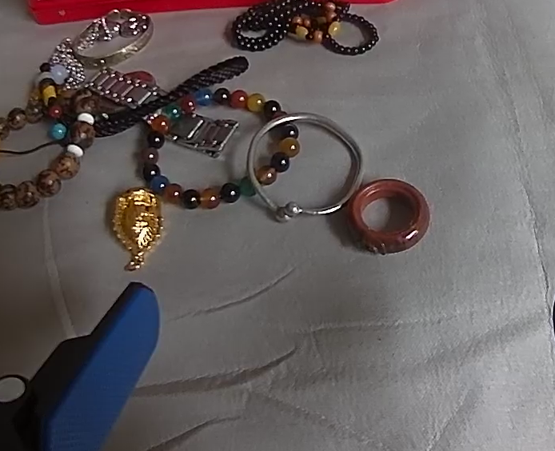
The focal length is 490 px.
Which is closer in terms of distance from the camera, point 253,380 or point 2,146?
point 253,380

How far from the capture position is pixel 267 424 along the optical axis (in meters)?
0.144

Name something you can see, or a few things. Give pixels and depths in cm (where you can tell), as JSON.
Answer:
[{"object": "silver bangle", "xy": [309, 167]}, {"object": "gold pendant", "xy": [137, 223], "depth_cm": 18.6}, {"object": "reddish-brown ring", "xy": [390, 217]}, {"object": "brown bead bracelet", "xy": [25, 163]}]

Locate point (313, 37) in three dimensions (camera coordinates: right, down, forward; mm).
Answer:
(17, -92, 230)

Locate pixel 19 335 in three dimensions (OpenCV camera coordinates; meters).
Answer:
(-0.101, 0.046, 0.169)

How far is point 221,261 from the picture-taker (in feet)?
0.580

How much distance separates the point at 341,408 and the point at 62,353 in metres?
0.089

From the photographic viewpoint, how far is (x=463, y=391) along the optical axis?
0.456 feet

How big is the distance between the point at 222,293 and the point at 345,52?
0.130m

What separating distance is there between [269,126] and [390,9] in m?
0.106

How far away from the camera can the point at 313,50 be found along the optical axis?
231mm

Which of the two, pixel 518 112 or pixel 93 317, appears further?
pixel 518 112

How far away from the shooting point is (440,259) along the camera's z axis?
16.4 cm

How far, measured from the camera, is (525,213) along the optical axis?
167 millimetres

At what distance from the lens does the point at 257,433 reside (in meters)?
0.143

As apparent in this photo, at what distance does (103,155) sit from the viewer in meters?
0.212

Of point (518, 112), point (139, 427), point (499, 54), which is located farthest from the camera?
point (499, 54)

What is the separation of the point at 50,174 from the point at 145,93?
0.194 ft
